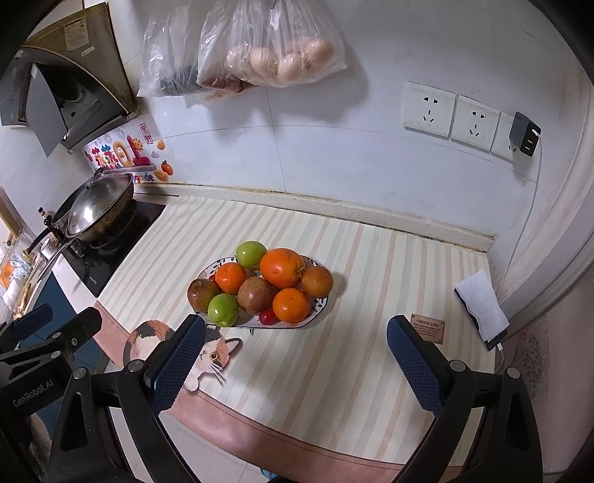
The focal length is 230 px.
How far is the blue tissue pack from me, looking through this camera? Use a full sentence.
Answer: The camera can't see the blue tissue pack from here.
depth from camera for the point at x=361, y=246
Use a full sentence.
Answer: From the viewpoint of this photo, the point at x=361, y=246 is 495 millimeters away.
